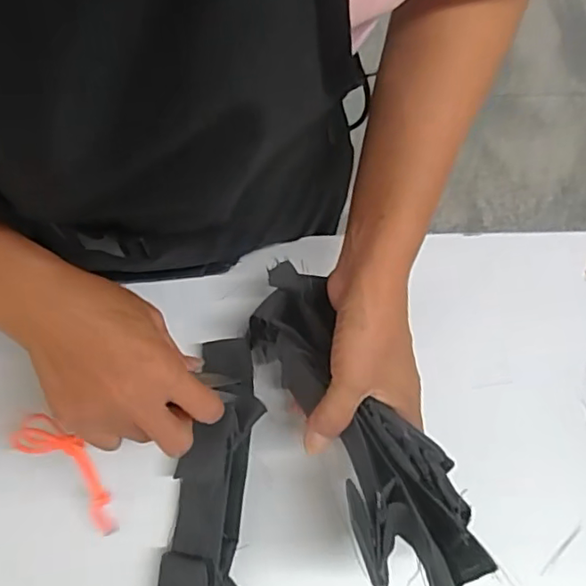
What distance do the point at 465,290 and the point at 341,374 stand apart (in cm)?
19.9

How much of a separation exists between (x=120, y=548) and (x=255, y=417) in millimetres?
128

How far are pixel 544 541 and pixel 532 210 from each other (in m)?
1.292

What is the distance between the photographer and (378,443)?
1.059 feet

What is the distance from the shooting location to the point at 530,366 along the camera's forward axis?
467mm

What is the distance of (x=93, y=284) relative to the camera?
0.292 m

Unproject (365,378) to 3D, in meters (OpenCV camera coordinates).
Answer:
(0.038, 0.047, 0.325)

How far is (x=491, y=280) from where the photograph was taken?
1.611ft

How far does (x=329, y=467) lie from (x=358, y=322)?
0.145 meters

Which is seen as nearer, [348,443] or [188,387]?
[188,387]

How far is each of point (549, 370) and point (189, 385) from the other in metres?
0.301

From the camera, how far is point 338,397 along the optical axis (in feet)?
1.063

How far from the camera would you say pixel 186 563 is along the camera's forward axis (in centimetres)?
34.9

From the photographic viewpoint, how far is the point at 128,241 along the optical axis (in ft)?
1.174

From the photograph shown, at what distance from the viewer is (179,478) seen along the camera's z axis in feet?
1.275

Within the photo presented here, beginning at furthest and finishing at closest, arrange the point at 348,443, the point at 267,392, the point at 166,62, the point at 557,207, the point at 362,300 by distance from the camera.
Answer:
1. the point at 557,207
2. the point at 267,392
3. the point at 348,443
4. the point at 362,300
5. the point at 166,62

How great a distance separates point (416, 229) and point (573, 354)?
0.723 ft

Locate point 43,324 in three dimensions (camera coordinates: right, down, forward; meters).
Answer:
(-0.130, 0.017, 0.280)

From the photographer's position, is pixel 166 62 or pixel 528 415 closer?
pixel 166 62

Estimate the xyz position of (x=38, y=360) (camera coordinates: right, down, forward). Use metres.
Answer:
(-0.134, 0.036, 0.283)

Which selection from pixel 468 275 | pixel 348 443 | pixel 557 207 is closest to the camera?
pixel 348 443

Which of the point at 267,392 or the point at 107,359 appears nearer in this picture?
the point at 107,359

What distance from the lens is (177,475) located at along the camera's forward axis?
15.25 inches
